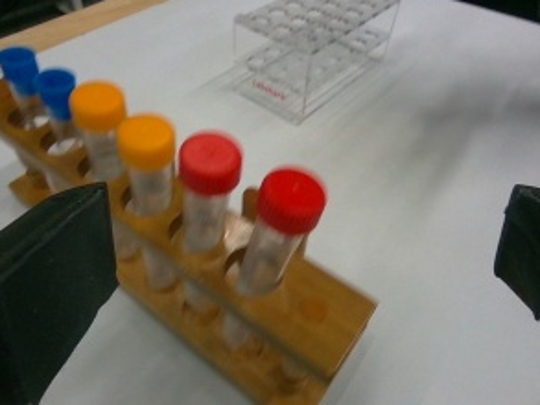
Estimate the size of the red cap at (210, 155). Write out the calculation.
Actual size ~ 2.1 cm
Endpoints: (210, 133), (210, 194)
Size in the image = 194 - 133 = 61 px
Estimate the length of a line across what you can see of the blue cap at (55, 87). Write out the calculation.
Actual size ~ 2.2 cm
Endpoints: (55, 69), (55, 118)
Size in the image = 118 - 69 = 49 px
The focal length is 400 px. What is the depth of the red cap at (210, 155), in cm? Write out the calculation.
Distance = focal length * actual size / size in the image = 400 * 2.1 / 61 = 13.8 cm
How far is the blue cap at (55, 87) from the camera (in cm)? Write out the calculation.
Distance = focal length * actual size / size in the image = 400 * 2.2 / 49 = 18.0 cm
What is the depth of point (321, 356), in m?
0.133
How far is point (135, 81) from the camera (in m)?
0.387
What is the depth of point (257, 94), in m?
0.373
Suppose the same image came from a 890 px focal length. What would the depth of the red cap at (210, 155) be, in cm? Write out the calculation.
Distance = focal length * actual size / size in the image = 890 * 2.1 / 61 = 30.6 cm
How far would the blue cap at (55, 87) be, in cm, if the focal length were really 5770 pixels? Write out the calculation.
Distance = focal length * actual size / size in the image = 5770 * 2.2 / 49 = 259.1 cm
